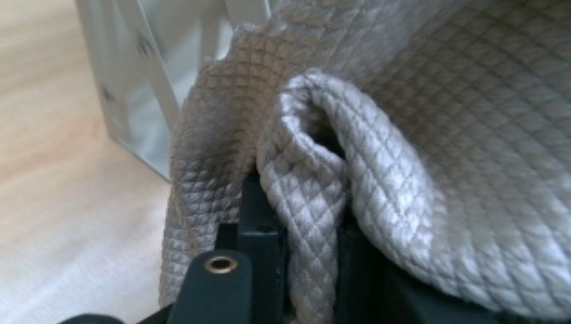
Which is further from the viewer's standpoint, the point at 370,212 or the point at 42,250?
the point at 42,250

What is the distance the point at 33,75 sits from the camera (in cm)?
23.0

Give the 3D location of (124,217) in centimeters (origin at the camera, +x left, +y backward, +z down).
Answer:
(8.3, -19.6, 2.8)

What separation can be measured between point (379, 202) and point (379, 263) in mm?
12

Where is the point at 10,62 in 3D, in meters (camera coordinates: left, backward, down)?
(0.168, -0.231, -0.061)

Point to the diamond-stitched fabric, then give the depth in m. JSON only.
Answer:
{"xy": [419, 144], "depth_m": 0.079}

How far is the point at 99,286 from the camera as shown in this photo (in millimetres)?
175

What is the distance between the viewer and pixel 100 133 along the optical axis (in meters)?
0.219

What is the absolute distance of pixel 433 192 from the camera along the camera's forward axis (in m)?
0.073

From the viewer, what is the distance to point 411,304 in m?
0.062

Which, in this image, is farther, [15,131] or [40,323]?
[15,131]

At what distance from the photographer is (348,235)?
75mm

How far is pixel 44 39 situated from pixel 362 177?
0.257 metres

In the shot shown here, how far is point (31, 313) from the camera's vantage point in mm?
162

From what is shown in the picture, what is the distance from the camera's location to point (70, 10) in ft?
0.875

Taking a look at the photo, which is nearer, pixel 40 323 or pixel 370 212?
pixel 370 212
